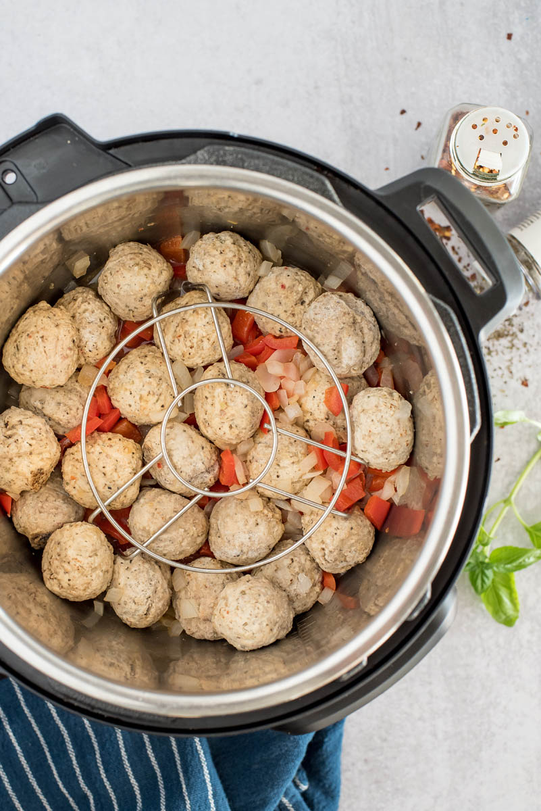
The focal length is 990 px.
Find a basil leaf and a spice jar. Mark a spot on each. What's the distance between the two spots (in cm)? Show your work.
Basil leaf: at (502, 599), depth ≈ 58.2 cm
Spice jar: at (485, 151), depth ≈ 54.5 cm
Gap across the image ≈ 25.4 cm
Depth gap = 58.2 - 54.5 = 3.7 cm
Straight-line distance = √(gap across the image² + depth gap²) = √(25.4² + 3.7²) = 25.7 cm
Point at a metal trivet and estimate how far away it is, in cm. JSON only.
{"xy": [178, 401], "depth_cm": 52.2}
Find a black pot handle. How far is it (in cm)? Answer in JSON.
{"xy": [472, 238], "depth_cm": 43.9}
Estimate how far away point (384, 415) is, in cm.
49.2
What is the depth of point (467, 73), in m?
0.596
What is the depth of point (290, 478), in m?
0.517
